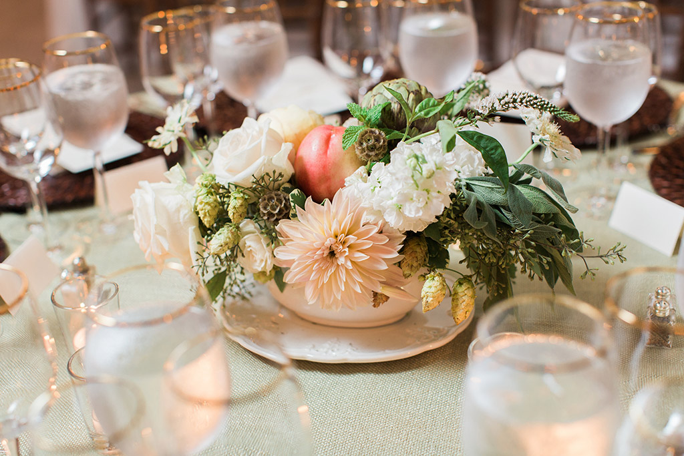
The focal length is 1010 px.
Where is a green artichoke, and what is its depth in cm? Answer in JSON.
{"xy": [395, 109], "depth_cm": 92.5}
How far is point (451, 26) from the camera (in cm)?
128.2
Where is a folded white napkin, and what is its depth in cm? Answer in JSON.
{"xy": [307, 88], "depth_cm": 144.0}
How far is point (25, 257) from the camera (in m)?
1.03
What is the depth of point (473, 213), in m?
0.87
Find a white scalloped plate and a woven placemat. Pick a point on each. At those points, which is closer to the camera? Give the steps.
White scalloped plate: pixel (343, 339), depth ≈ 94.5 cm
Woven placemat: pixel (634, 124), depth ≈ 130.0 cm
Comparison: 94.5 < 130.0
Answer: white scalloped plate
